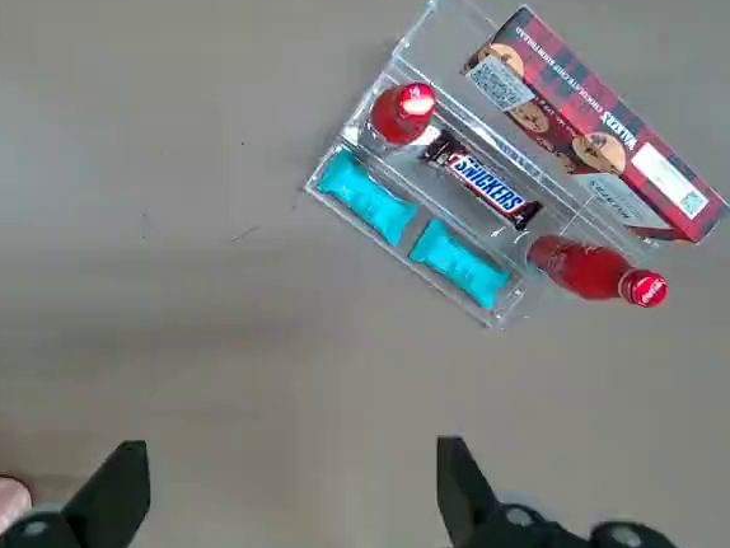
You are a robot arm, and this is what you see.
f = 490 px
in gripper-cam coordinates, is the red biscuit box at 595,122 an up move or a down move?
A. up
B. down
A
Side offset from my fingertips to the red biscuit box at 595,122?
A. 22.1 cm to the left
B. 22.1 cm to the right
B
i need the depth for the red biscuit box at 595,122
A. 77.7 cm
B. 38.4 cm
B
